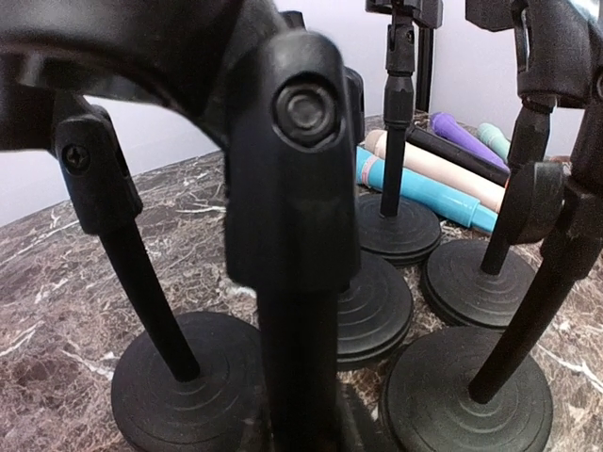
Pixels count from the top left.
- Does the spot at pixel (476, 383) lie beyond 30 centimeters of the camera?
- No
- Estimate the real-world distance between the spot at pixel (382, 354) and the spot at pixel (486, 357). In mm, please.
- 67 millimeters
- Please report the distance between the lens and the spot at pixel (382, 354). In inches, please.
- 7.4 inches
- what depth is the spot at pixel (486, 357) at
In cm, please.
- 16.1 centimeters
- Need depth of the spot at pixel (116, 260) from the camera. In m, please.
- 0.113 meters
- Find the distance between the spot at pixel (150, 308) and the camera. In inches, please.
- 5.1 inches
